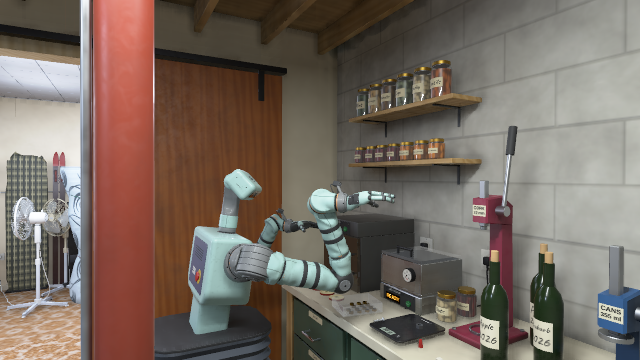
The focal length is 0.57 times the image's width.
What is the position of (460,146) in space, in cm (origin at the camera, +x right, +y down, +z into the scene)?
(63.2, -15.1, 166.3)

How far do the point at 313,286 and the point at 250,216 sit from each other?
1146 mm

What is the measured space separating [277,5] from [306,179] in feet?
3.524

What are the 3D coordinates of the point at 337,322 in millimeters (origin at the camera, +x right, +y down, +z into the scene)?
(68, 556, 1442)

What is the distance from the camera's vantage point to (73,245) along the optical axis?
4884 millimetres

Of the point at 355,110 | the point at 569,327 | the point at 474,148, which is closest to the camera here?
the point at 569,327

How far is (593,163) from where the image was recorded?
1.195 meters

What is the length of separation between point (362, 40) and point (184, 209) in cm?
149.1

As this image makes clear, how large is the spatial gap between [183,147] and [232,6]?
858 mm

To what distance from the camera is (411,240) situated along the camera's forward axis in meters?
1.866

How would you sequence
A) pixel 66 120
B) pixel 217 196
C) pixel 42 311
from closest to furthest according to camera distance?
1. pixel 217 196
2. pixel 42 311
3. pixel 66 120

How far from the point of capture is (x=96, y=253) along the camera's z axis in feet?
1.913

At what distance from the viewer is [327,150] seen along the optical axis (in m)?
2.571

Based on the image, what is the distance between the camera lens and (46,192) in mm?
4670

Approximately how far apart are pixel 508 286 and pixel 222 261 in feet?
3.179

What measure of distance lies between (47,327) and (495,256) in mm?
4063

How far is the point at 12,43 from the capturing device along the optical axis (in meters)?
1.741

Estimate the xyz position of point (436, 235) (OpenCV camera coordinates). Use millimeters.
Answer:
(564, 269, 1789)

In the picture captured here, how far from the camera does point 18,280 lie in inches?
178.68

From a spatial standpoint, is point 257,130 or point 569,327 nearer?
point 569,327

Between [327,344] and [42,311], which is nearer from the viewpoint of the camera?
[327,344]

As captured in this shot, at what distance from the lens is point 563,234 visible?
127.7 cm

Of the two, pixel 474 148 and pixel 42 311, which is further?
pixel 42 311
